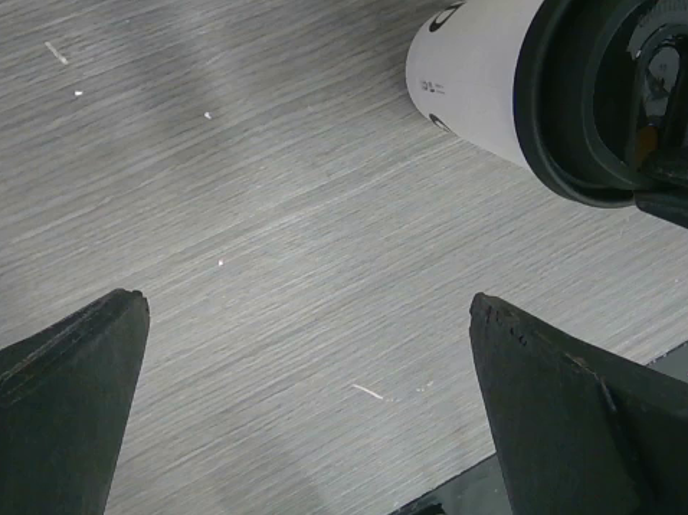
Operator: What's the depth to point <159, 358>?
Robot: around 28.9 cm
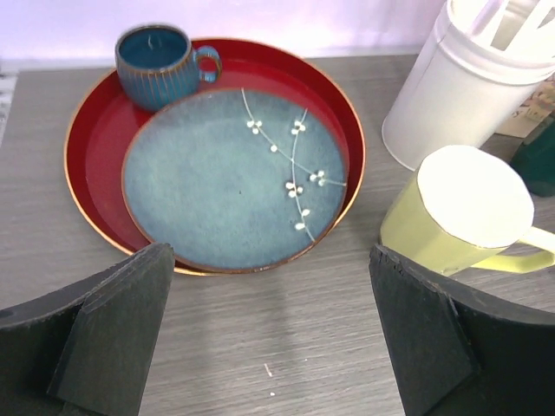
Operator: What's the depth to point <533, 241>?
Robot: around 23.6 cm
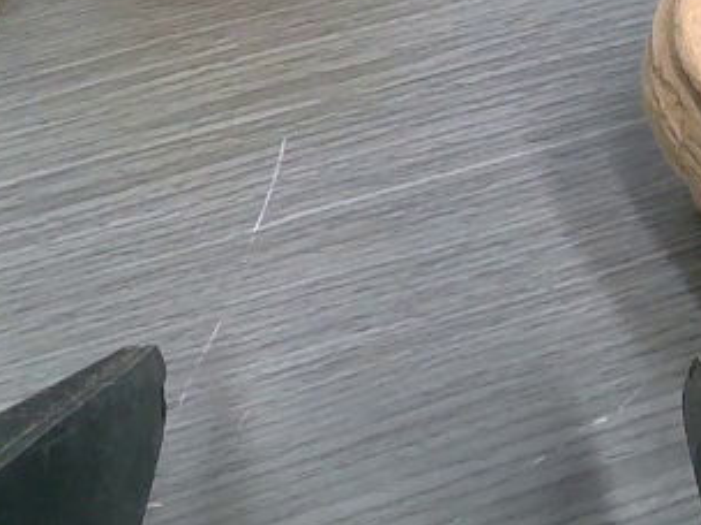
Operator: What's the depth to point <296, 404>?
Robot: around 20.0 cm
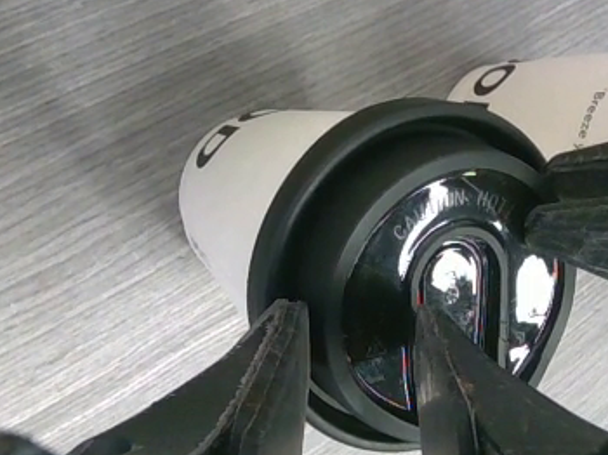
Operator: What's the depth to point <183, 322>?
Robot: around 26.4 cm
